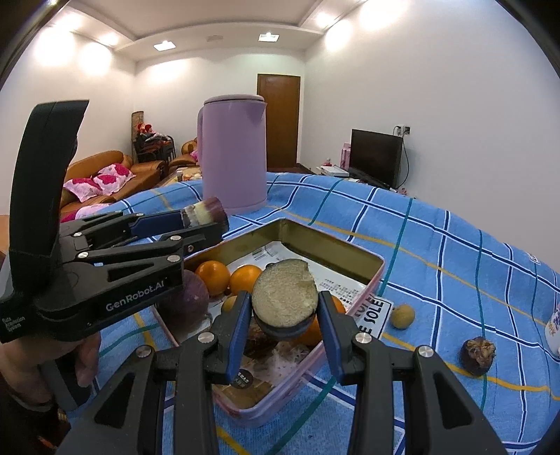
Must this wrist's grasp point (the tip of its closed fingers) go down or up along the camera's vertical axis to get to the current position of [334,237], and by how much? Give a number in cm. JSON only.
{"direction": "up", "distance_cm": 4.1}

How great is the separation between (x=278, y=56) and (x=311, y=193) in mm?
4551

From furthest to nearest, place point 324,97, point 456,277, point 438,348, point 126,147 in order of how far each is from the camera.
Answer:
1. point 126,147
2. point 324,97
3. point 456,277
4. point 438,348

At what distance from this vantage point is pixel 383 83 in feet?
4.99

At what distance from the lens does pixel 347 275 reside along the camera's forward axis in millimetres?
250

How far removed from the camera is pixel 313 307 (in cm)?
10.5

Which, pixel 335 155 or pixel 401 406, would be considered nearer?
pixel 401 406

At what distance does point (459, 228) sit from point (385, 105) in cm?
194.8

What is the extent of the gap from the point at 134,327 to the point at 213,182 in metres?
0.30

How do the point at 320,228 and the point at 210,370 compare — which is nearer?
the point at 210,370

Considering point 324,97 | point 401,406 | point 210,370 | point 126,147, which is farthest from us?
point 126,147

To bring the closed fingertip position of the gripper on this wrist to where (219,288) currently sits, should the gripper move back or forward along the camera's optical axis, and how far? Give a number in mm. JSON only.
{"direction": "forward", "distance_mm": 72}

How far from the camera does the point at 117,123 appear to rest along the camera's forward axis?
2.66 m

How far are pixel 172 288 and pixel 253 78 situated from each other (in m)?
4.61

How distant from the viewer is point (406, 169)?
4.980ft

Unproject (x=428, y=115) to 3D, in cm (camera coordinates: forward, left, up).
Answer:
(114.0, -110.8, 95.1)

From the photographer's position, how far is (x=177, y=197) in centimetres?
43.5

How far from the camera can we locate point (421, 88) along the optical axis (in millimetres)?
1111

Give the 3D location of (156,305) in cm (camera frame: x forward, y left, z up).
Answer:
(14.9, 10.4, -5.2)

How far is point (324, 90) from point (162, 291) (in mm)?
3662

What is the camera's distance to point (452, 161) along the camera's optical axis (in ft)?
3.45

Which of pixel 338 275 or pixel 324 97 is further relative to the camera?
pixel 324 97

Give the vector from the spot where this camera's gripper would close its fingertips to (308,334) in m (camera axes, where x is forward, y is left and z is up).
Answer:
(0.027, -0.019, -0.036)

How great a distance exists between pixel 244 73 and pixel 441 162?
394.0 centimetres

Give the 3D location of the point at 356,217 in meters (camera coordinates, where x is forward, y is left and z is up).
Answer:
(0.355, -0.127, 0.041)

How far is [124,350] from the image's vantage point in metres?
0.14

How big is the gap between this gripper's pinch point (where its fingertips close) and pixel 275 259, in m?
0.15
